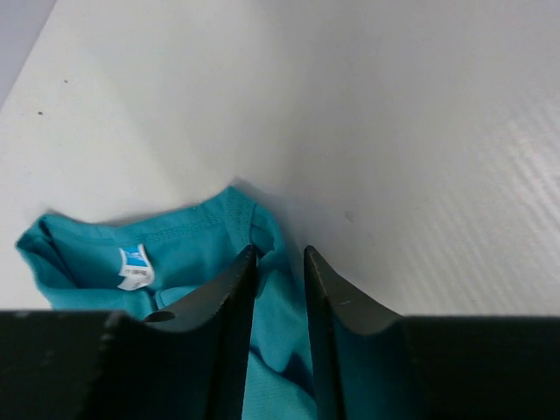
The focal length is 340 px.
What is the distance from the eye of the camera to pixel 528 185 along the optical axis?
0.12 metres

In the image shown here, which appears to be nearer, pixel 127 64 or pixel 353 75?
pixel 353 75

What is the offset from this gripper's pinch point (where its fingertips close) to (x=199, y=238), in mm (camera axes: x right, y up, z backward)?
(-38, 2, -10)

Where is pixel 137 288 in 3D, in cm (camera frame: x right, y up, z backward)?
(-7.6, -4.2, -17.7)

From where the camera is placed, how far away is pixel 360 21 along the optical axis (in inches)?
4.96

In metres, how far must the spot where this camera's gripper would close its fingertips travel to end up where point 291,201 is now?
0.02

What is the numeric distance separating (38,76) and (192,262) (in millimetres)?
143

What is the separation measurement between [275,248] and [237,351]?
58 mm

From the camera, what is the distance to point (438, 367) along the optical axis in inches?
1.23

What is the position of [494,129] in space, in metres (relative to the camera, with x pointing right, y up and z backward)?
(0.073, 0.027, -0.118)

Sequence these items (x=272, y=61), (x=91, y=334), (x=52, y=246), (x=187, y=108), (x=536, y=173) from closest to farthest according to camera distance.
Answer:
(x=91, y=334)
(x=536, y=173)
(x=272, y=61)
(x=187, y=108)
(x=52, y=246)

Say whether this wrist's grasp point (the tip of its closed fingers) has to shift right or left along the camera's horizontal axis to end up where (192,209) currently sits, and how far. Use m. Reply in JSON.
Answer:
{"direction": "left", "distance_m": 0.041}

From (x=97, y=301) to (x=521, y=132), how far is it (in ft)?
0.67

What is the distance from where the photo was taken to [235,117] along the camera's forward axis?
0.15m

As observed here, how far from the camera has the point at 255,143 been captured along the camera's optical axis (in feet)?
0.50

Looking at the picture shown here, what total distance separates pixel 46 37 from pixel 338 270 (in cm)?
19.5

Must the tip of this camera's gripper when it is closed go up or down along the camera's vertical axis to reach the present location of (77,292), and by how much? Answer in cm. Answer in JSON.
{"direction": "down", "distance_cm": 2.9}

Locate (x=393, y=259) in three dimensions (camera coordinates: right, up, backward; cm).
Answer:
(4.6, -2.2, -14.4)

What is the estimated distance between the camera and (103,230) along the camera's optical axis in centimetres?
17.9

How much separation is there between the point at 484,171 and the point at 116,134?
0.17 meters

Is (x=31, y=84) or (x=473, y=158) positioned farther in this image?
(x=31, y=84)

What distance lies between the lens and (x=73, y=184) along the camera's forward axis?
207 millimetres

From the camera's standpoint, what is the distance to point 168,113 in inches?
6.53

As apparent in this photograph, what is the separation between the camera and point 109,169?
0.19 m

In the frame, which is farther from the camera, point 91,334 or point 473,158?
point 473,158

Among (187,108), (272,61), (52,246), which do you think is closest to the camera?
(272,61)

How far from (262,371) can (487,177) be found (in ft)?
0.40
